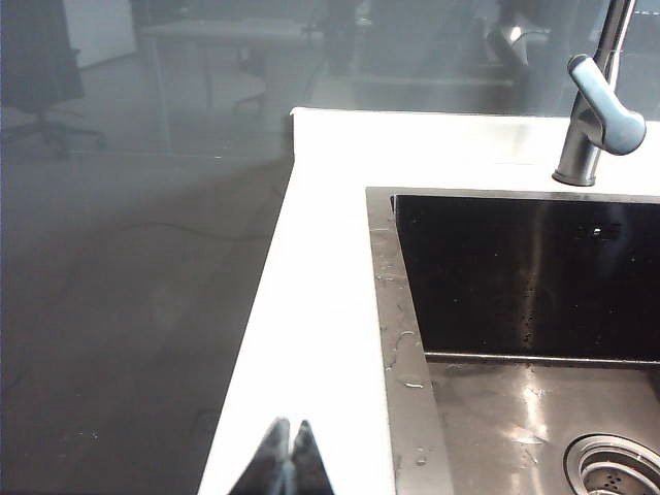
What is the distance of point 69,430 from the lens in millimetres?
853

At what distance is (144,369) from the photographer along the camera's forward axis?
2.582 ft

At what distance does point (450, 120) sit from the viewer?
0.581 meters

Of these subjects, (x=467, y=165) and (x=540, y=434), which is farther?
(x=467, y=165)

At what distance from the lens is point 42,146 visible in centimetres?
60.7

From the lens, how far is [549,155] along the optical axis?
0.599m

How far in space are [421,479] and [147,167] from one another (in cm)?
55.5

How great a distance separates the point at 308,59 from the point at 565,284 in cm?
39.6

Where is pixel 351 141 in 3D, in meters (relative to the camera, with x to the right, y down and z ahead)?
(0.016, -0.136, 0.592)

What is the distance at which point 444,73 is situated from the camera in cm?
57.8

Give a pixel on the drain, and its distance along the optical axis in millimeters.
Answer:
[619,469], 448 millimeters

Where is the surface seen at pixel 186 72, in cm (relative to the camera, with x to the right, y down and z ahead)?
(-18.4, -21.3, 56.8)

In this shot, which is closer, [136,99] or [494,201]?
[494,201]

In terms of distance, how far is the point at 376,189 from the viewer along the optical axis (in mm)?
500

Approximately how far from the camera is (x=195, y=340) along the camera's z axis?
0.761 metres

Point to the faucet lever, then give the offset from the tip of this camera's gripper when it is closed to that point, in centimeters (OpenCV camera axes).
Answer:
(608, 98), offset (26.6, -18.1, 35.2)

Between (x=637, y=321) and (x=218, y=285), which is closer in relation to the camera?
(x=637, y=321)

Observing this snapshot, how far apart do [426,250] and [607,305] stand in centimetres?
22.5

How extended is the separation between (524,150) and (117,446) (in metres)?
0.858
